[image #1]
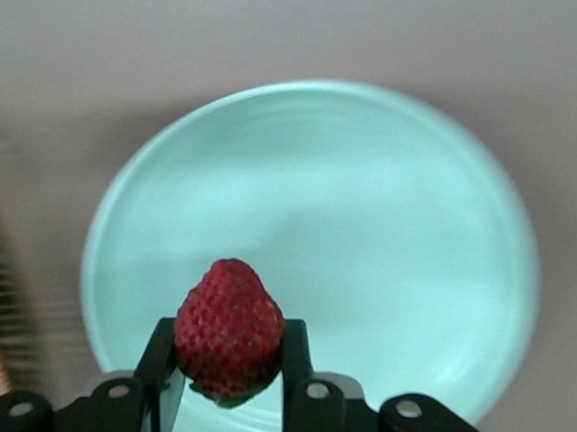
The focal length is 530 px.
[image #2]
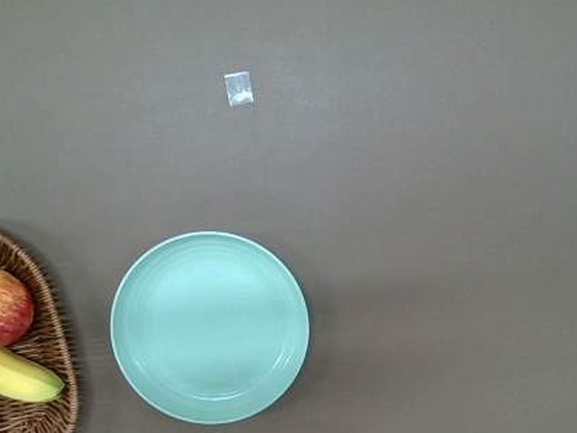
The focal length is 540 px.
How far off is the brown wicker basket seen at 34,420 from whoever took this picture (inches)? The camera is 22.6 in from the brown wicker basket seen at 34,420.
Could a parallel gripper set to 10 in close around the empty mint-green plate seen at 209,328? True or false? True
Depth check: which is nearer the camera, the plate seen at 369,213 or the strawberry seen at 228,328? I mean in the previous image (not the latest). Going with the strawberry.
